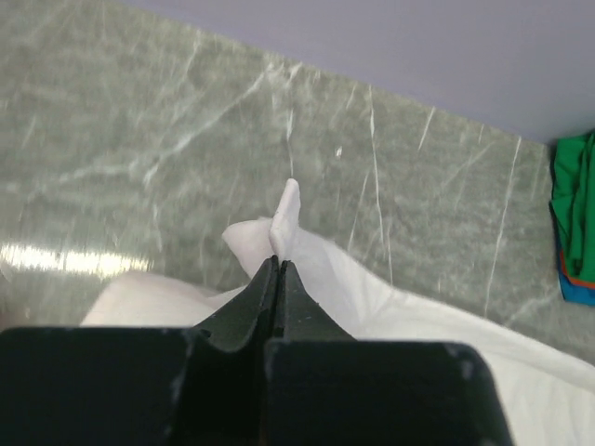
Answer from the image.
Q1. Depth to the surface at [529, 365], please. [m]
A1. Its depth is about 0.434 meters.

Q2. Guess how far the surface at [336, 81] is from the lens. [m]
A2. The camera is 0.400 meters from the surface at [336, 81].

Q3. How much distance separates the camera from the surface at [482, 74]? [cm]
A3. About 38.0 centimeters from the camera.

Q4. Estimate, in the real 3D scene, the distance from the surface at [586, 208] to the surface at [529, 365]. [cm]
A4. 21.2 centimeters

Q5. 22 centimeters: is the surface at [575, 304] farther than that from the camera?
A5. yes

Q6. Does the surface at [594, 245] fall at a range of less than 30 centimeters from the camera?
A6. no

